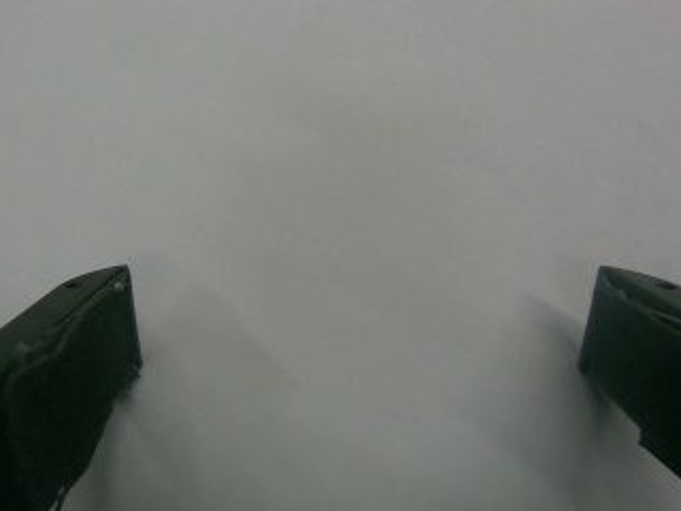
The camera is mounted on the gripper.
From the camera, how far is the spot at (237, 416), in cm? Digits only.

9.3

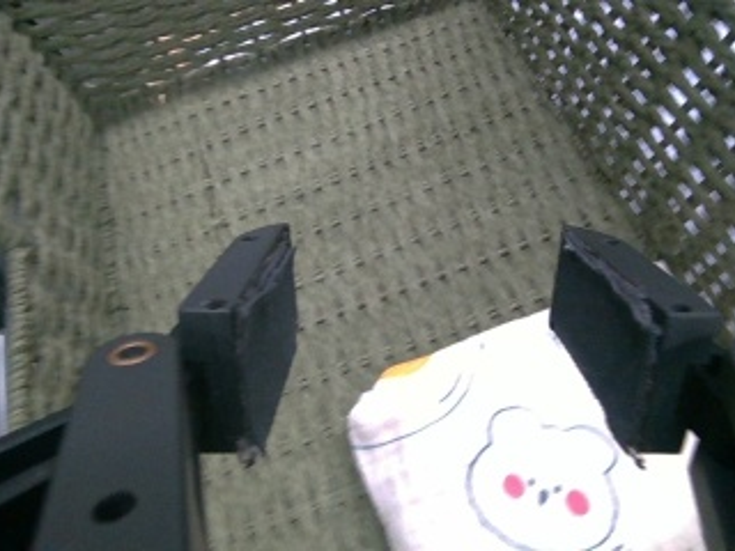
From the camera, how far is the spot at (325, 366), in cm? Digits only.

22.8

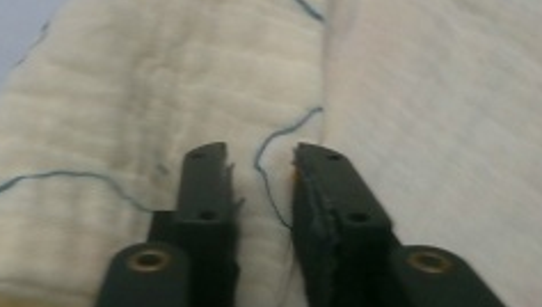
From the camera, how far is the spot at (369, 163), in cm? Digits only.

15.0

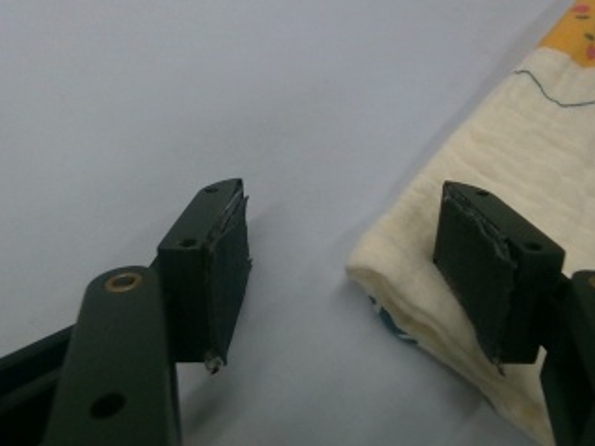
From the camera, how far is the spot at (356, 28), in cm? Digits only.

16.1

